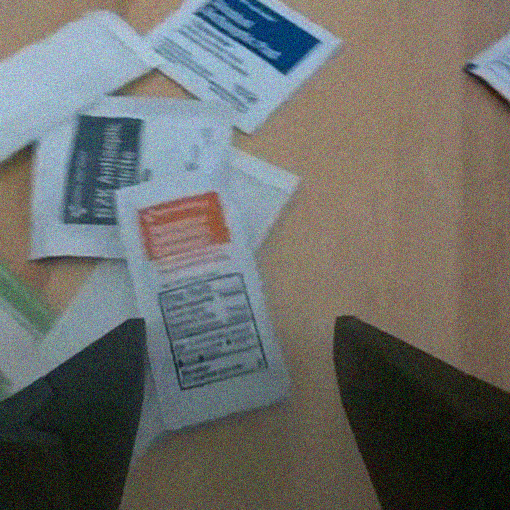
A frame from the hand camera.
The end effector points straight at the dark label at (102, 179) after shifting 0.038 m left and 0.031 m up.
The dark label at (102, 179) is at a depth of 0.129 m.
